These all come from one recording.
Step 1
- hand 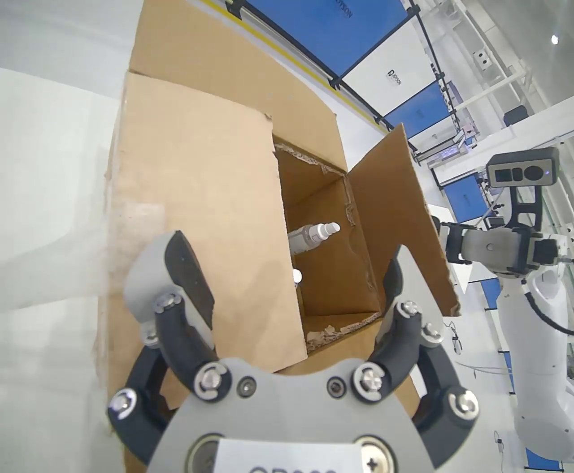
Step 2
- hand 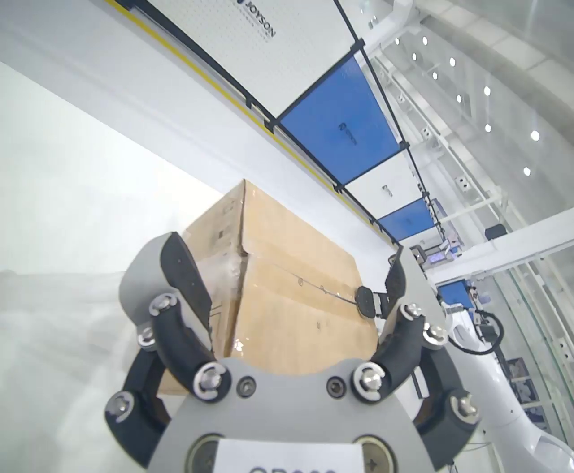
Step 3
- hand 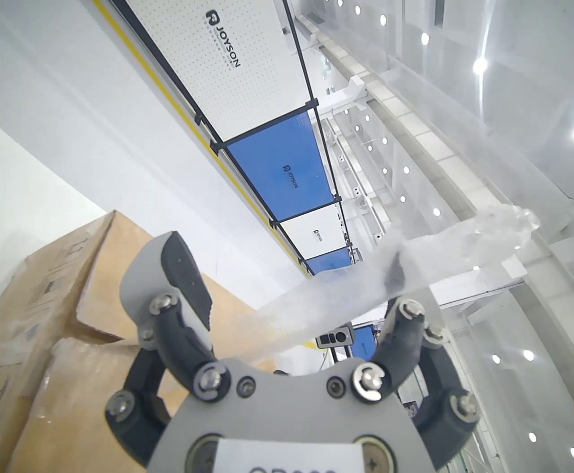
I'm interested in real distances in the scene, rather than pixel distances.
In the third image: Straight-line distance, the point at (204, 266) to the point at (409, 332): one hundred sixty-two centimetres.
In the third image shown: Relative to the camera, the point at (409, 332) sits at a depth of seven centimetres.
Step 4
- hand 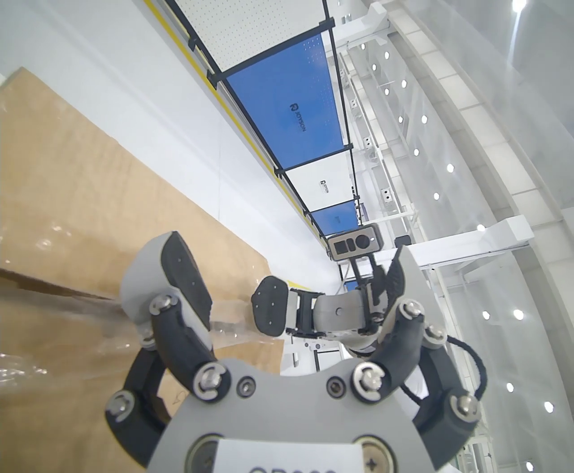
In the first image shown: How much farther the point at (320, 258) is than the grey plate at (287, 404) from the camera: thirty-four centimetres.
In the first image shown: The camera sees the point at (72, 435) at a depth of seventeen centimetres.
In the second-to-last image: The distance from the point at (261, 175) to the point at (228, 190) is fifty-two centimetres.
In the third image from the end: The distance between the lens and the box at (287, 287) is twenty-five centimetres.
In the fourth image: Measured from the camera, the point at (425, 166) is six hundred thirty-six centimetres away.
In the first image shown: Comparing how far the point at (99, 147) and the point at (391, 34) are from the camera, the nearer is the point at (99, 147).
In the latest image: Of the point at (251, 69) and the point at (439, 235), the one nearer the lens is the point at (251, 69).
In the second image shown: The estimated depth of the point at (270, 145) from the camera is two hundred seventeen centimetres.
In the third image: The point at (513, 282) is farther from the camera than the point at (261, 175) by one hundred eighty-four centimetres.
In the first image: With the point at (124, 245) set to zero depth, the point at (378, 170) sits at twenty centimetres.
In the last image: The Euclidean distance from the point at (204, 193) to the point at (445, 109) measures six hundred sixty-seven centimetres.
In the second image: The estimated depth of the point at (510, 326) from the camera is four hundred sixty-two centimetres.
